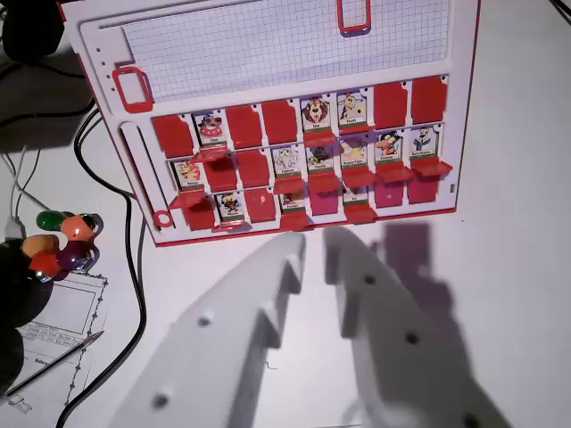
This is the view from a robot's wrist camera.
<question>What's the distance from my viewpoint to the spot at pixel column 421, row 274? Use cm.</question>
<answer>approximately 29.6 cm</answer>
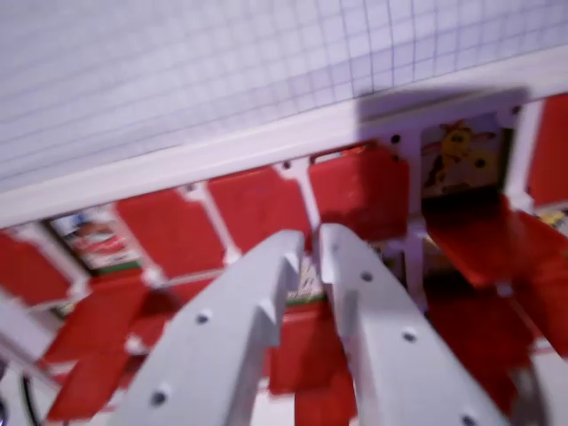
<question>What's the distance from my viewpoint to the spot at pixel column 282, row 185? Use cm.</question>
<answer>approximately 9.2 cm</answer>
